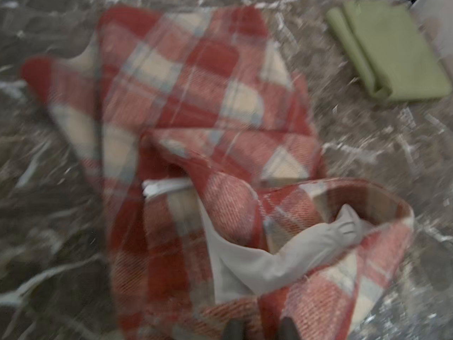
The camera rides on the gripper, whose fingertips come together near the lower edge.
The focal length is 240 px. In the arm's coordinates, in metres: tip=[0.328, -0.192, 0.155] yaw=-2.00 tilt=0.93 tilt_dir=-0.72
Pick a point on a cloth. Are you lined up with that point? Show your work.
Cloth: at (179, 98)
Spot straight below the gripper: (258, 333)
Error right in the image ≈ -0.045 m
Error up in the image ≈ 0.181 m
Image right, in the arm's axes = (cos(yaw), sin(yaw)) = (cos(-2.00), sin(-2.00)) = (-0.416, -0.909)
Image up, in the arm's axes = (-sin(yaw), cos(yaw)) = (0.909, -0.416)
Move = error right × image right + error up × image up = -0.045 × (-0.416, -0.909) + 0.181 × (0.909, -0.416) = (0.183, -0.034) m
Target = tip + move = (0.328, -0.192) + (0.183, -0.034) = (0.511, -0.226) m
Distance to move = √(0.183² + (-0.034)²) = 0.186 m
Lined up (within 0.02 m)? 0.186 ≥ 0.02, so no
